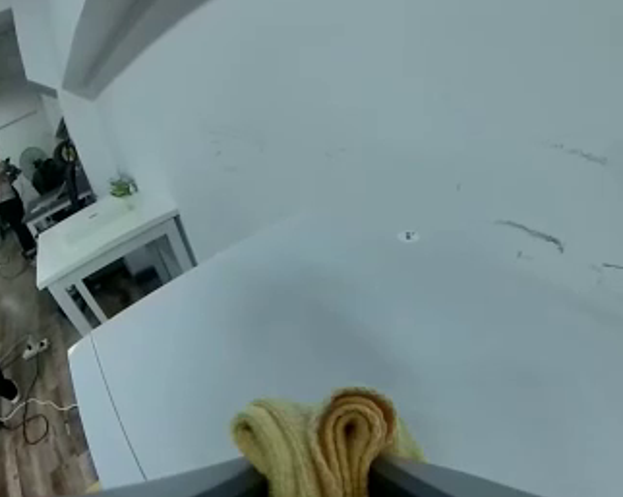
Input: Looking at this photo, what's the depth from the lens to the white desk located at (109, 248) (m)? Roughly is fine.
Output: That's 1.04 m.
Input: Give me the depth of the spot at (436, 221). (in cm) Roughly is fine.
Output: Estimated at 38 cm.
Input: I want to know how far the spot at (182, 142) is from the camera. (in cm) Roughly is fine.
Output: I'd say 87 cm.
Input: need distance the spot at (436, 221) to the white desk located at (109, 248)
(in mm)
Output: approx 1157 mm
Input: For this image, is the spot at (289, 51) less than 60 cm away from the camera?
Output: yes
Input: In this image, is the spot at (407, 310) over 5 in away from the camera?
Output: yes
